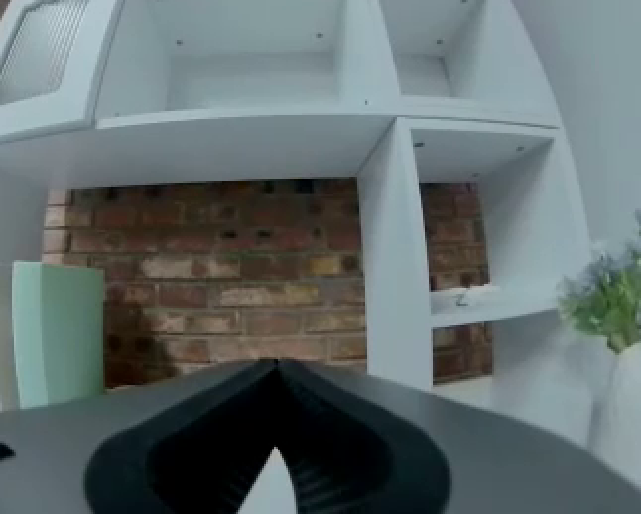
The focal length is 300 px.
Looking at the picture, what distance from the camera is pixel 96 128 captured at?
0.994ft

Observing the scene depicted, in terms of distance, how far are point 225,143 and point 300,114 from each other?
129 millimetres

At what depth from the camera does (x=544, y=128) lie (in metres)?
0.390

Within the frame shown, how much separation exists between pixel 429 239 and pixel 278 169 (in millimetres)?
373

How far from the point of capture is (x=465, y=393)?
1.892 feet

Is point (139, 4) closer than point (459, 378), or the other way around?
point (139, 4)

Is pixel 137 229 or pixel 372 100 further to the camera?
pixel 137 229

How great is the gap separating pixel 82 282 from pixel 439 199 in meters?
0.732

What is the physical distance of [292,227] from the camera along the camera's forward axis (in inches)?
25.00

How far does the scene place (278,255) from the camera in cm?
62.8

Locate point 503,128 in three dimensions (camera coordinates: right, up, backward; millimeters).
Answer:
(265, 174, -376)

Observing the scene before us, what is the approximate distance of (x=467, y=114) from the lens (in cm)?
36.6

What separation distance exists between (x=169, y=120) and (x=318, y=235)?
0.391m

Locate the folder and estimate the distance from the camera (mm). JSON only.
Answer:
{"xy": [58, 334], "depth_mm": 310}

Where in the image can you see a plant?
(636, 288)

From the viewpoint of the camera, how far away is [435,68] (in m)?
0.637

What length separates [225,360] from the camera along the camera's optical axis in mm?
600

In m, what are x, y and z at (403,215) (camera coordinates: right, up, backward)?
(0.105, 0.051, -0.371)
